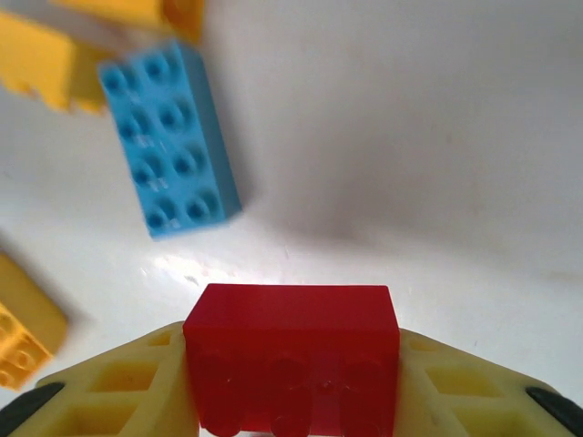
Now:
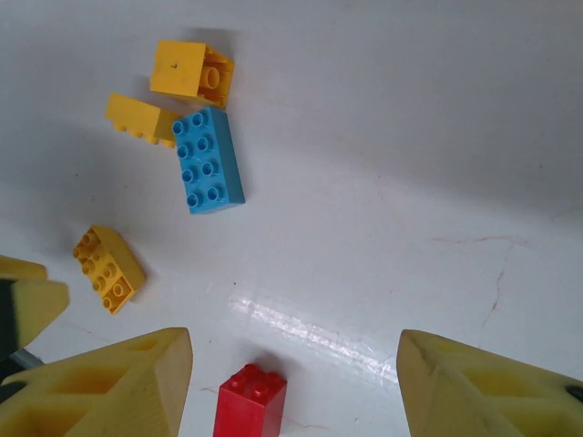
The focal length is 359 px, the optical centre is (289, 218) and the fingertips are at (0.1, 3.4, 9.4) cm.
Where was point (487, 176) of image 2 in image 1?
out of view
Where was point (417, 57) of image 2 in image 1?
out of view
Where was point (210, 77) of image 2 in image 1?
out of view
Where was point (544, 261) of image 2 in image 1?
out of view
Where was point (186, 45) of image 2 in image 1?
out of view
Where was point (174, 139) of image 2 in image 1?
[103, 99]
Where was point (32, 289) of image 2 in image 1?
out of view
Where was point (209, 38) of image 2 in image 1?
out of view
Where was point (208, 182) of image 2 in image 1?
[185, 187]
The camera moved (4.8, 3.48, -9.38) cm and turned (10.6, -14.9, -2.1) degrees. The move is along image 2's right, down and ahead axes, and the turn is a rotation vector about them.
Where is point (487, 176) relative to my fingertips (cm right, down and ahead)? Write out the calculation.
Match in image 1: out of view, so can't triangulate
Depth by eye ≈ 18.1 cm
Right of the camera = (x - centre x) × depth / focal length = (487 - 289) × 18.1 / 359 = 10.0 cm
Down from the camera = (y - centre y) × depth / focal length = (176 - 218) × 18.1 / 359 = -2.1 cm
From the fingertips = (right, down, depth) - fingertips = (10.0, -2.1, 18.1) - (0.1, 3.4, 9.4) = (9.9, -5.5, 8.7) cm
If I closed now, would that point be between the fingertips? no
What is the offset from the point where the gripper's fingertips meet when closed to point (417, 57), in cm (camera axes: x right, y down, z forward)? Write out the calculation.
Match in image 1: out of view, so can't triangulate
Depth by eye ≈ 19.3 cm
Right of the camera = (x - centre x) × depth / focal length = (417 - 289) × 19.3 / 359 = 6.9 cm
Down from the camera = (y - centre y) × depth / focal length = (57 - 218) × 19.3 / 359 = -8.7 cm
From the fingertips = (right, down, depth) - fingertips = (6.9, -8.7, 19.3) - (0.1, 3.4, 9.4) = (6.8, -12.1, 9.9) cm
If I closed now, would that point be between the fingertips? no
